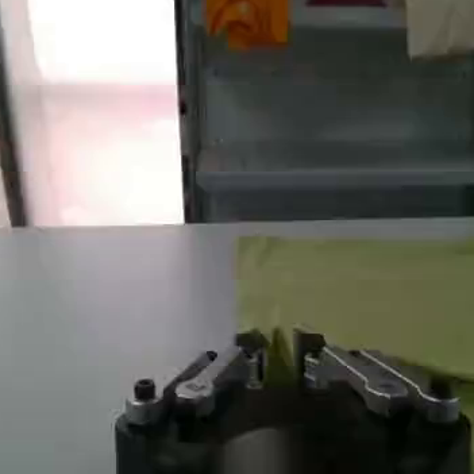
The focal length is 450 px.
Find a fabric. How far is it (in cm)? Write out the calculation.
Location: (245, 0)
Edge pixels: (205, 13), (288, 13)
Apparent size = 288 − 205 = 83 px
Real size ≈ 17.8 cm
Distance from the camera = focal length × real size / apparent size = 450 × 17.8 / 83 = 96.5 cm
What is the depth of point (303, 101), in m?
1.39
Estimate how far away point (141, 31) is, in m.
1.49
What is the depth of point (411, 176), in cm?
109.0
